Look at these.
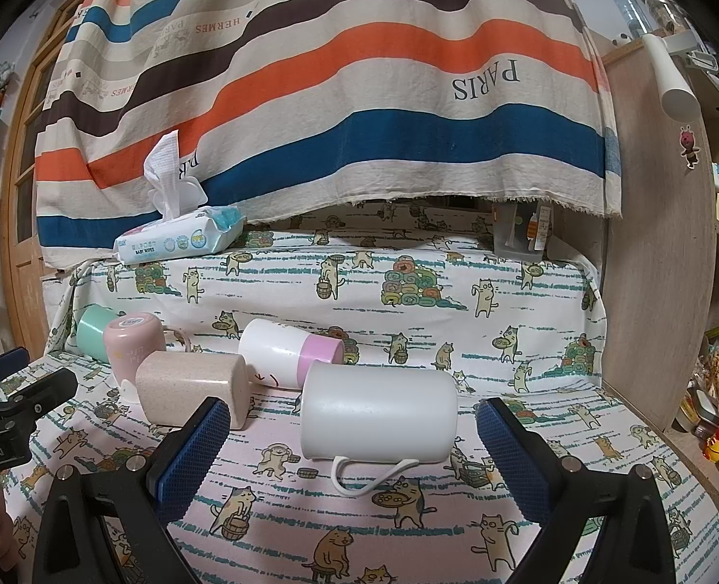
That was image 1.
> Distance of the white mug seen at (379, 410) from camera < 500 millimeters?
yep
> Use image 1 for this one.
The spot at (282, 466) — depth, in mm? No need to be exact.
208
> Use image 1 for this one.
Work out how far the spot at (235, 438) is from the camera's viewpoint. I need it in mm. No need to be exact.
236
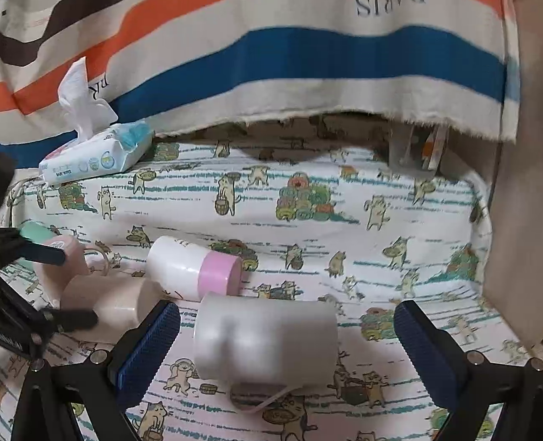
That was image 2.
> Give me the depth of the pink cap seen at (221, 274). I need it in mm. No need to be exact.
279
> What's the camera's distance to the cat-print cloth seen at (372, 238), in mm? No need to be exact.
345
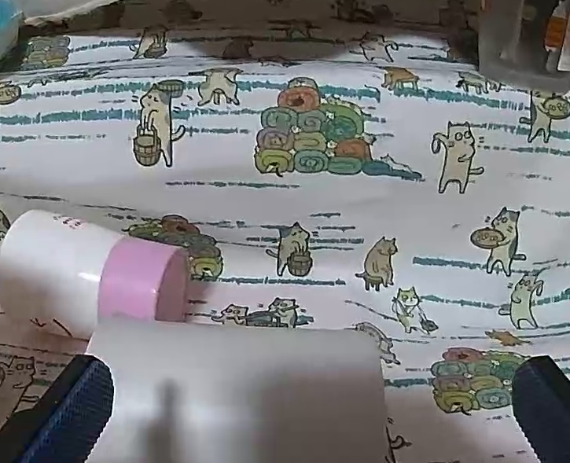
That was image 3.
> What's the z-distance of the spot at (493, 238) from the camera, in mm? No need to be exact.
341
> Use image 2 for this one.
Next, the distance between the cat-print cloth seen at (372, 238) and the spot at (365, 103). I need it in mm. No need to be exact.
190
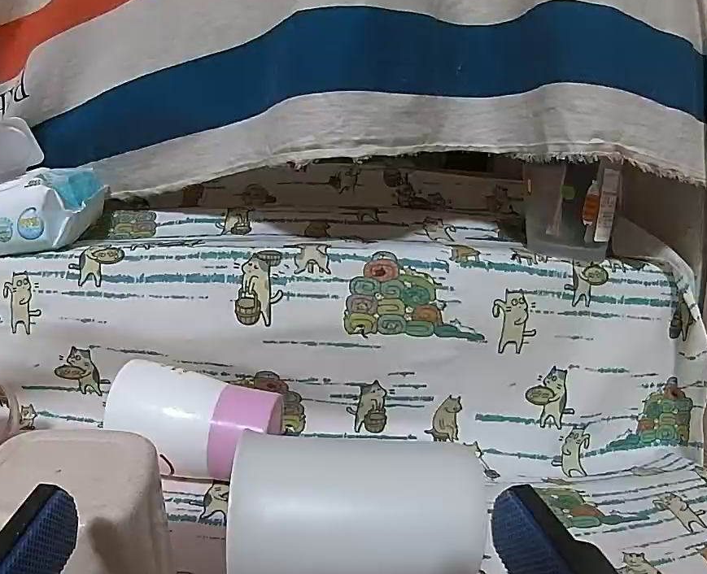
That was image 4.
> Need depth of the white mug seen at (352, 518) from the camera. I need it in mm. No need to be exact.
188
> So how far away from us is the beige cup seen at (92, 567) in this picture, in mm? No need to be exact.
111
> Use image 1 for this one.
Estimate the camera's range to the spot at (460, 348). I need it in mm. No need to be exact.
388
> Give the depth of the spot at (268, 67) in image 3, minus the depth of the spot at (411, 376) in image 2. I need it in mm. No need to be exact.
113
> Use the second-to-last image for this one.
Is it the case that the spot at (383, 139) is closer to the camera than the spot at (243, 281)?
yep
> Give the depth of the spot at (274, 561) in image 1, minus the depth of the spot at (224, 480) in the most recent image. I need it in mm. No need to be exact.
-175
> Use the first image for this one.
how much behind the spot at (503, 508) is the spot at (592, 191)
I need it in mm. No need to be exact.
114
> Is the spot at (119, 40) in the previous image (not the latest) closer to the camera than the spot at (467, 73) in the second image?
nope
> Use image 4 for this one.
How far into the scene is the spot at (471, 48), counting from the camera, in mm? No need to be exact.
375
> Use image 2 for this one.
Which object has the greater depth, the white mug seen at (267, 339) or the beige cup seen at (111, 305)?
beige cup
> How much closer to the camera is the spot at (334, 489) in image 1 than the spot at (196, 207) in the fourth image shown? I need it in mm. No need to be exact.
287
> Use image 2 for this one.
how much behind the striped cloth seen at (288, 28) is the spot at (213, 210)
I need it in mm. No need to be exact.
103
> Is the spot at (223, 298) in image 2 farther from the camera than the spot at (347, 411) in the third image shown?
yep
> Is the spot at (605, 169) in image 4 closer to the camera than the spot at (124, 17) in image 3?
yep
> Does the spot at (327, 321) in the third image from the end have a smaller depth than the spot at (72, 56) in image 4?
yep
